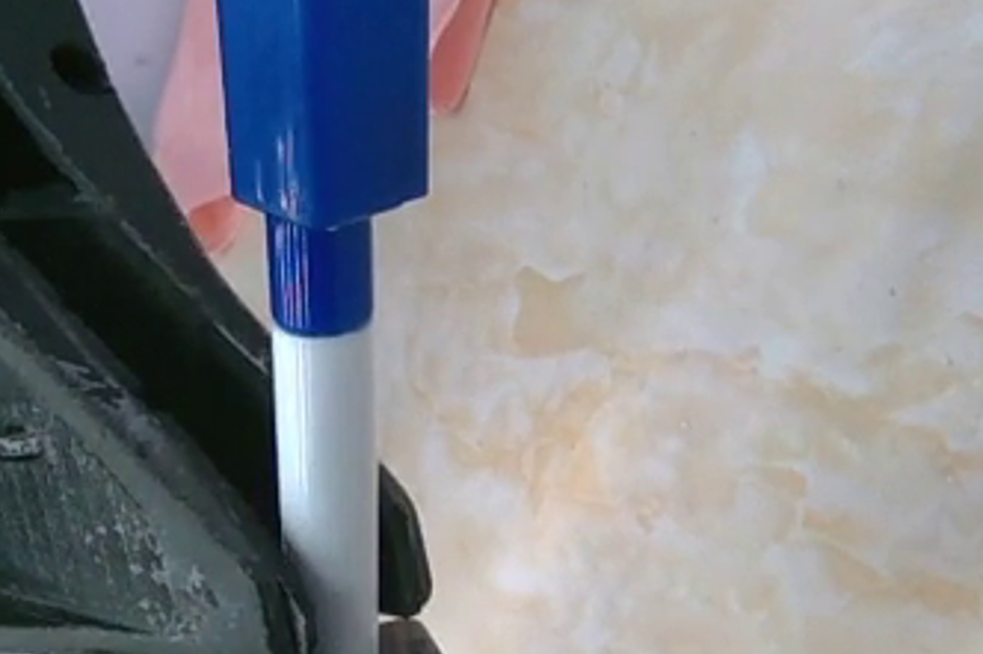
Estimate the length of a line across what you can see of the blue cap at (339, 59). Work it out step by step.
Real span ≈ 1.6 cm
Edge pixels: (223, 59), (427, 59)
Span in pixels = 427 - 223 = 204 px
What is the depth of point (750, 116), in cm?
31.5
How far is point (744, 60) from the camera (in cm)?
32.0
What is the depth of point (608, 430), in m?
0.34
